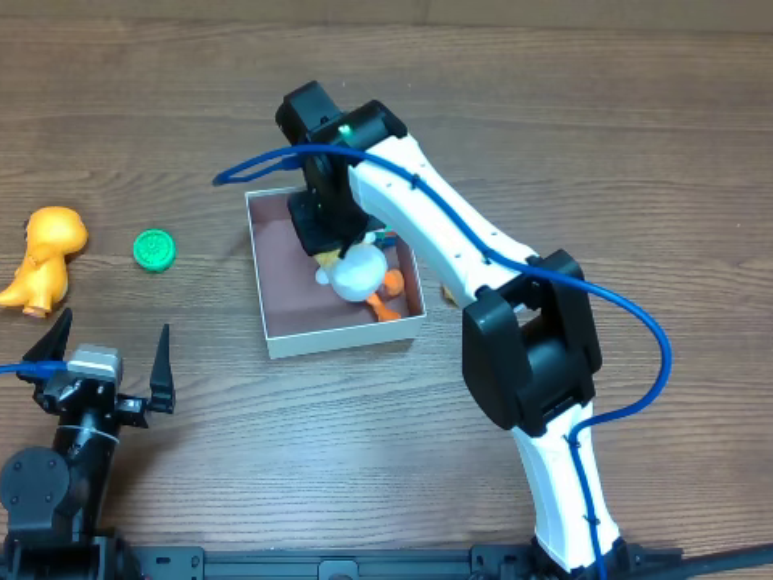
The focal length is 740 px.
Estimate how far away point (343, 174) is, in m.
0.641
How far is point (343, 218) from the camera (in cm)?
76.4
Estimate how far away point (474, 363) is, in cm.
56.3
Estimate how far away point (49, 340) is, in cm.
70.9
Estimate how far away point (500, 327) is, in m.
0.516
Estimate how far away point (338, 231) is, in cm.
79.9
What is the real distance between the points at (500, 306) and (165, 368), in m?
0.344
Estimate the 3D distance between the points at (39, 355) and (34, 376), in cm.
2.0
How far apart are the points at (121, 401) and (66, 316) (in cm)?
11.4
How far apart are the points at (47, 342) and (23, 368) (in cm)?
3.5
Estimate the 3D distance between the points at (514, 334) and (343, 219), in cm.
29.2
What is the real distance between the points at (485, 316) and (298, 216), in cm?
34.4
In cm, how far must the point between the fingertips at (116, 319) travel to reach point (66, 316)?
4.8
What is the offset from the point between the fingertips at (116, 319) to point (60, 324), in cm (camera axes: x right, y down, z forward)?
-4.8, 0.4, -2.5
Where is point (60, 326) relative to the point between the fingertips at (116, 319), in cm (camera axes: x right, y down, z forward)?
-4.8, 0.5, -2.6
